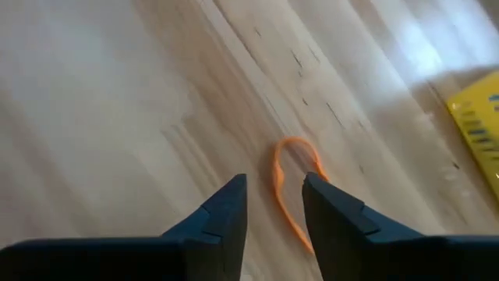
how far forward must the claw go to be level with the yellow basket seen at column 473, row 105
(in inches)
2.9 in.
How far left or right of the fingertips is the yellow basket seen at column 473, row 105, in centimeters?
Right by 13.9 cm.
